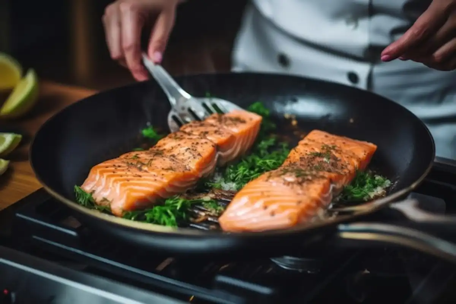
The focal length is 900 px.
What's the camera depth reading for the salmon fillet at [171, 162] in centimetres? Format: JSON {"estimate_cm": 72.2}
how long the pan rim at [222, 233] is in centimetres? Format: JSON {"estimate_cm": 24.7}
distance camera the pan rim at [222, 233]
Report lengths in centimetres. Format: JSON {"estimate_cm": 58.2}
